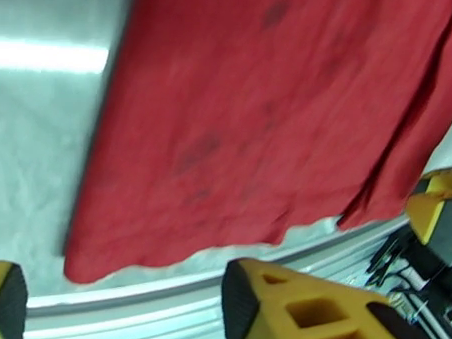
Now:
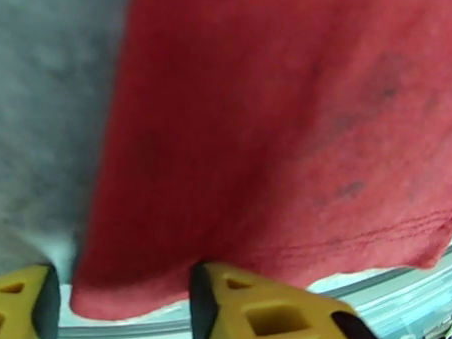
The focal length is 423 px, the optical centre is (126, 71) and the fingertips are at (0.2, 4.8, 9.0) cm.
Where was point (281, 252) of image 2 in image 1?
[171, 227]
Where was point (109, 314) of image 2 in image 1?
[87, 278]
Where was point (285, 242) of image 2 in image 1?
[172, 221]
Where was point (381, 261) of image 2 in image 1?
[239, 238]
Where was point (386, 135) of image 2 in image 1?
[217, 165]
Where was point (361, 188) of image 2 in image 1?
[210, 192]
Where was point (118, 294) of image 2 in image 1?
[92, 260]
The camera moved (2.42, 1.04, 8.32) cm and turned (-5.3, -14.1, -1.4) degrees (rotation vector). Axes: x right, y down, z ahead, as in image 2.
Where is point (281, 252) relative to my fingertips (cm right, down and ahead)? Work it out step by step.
Same point in image 1: (171, 227)
Lens distortion: too large to triangulate
Estimated depth ~ 8.8 cm
Right of the camera ~ 3.7 cm
Down from the camera ~ 4.3 cm
From the fingertips = (right, down, depth) - fingertips = (3.7, 4.3, 8.8) - (0.2, 4.8, 9.0) = (3.5, -0.5, -0.2) cm
Between the fingers? maybe
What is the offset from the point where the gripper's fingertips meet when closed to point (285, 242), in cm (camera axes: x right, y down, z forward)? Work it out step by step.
Same point in image 1: (172, 221)
Lens distortion: too large to triangulate
Estimated depth ~ 8.5 cm
Right of the camera ~ 3.7 cm
Down from the camera ~ 3.9 cm
From the fingertips = (right, down, depth) - fingertips = (3.7, 3.9, 8.5) - (0.2, 4.8, 9.0) = (3.5, -0.9, -0.5) cm
Between the fingers? maybe
